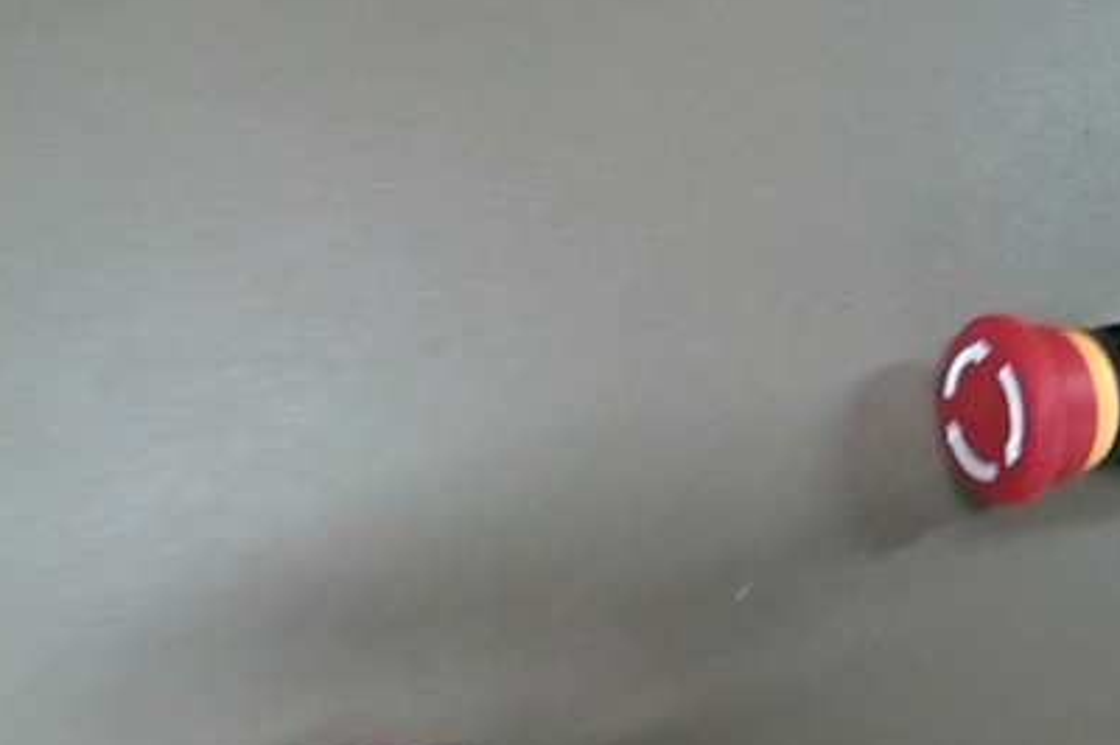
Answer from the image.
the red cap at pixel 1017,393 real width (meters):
0.030
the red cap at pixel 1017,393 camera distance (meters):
0.215
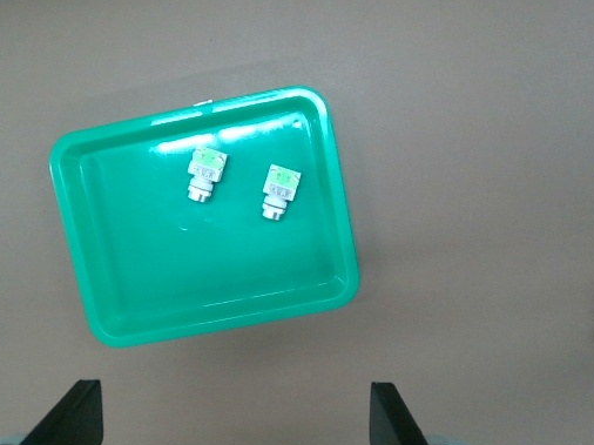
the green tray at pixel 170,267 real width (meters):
0.331
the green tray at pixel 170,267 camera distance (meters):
0.571
